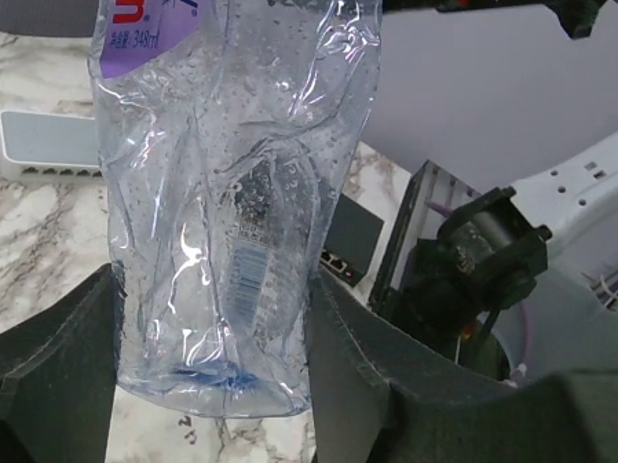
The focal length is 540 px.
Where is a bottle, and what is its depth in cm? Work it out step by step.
Location: (236, 51)
Edge pixels: (100, 140), (355, 145)
Apparent size = √((355 - 100)² + (145 - 140)²) = 255 px
True size ≈ 6.2 cm
Distance from the camera = focal length · true size / apparent size = 540 · 6.2 / 255 = 13.1 cm
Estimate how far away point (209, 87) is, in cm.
13.3
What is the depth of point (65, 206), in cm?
46.0
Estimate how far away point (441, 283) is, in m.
0.505
